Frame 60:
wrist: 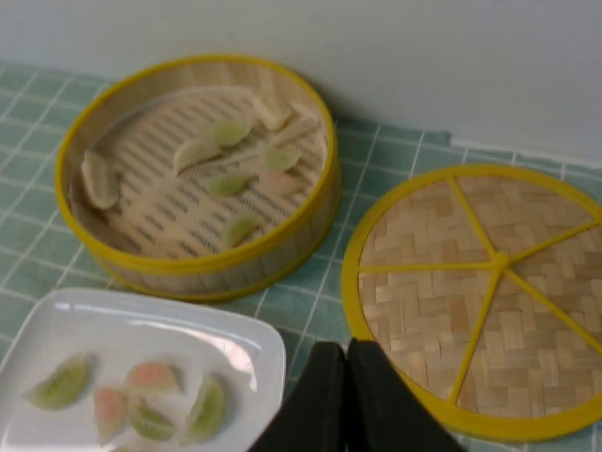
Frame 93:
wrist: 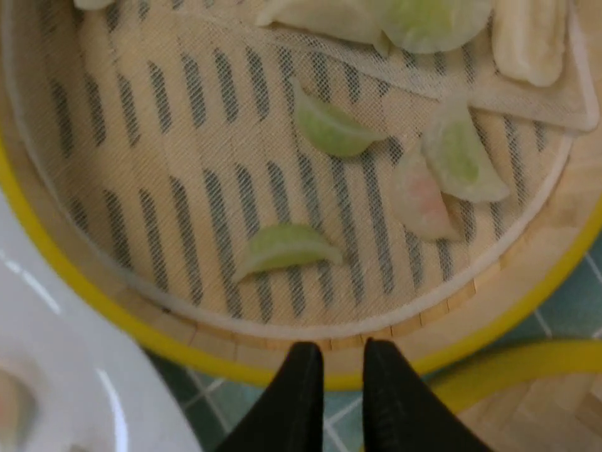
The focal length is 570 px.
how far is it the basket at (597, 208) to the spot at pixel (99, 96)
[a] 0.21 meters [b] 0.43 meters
[a]
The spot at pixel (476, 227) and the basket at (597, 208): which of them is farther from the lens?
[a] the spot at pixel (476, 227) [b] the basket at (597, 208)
[a]
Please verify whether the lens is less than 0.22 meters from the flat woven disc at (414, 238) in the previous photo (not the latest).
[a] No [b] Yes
[a]
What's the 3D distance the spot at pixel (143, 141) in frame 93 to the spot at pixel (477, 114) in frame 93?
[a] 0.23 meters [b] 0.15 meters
[b]
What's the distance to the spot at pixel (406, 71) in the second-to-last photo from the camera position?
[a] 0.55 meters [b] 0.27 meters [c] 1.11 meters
[a]
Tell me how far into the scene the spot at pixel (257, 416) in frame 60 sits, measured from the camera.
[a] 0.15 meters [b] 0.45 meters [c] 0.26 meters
[b]
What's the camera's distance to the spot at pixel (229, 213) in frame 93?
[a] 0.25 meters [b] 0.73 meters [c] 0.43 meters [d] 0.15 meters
[a]
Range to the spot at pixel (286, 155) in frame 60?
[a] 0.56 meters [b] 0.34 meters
[a]
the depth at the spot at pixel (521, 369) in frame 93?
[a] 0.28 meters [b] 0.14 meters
[a]
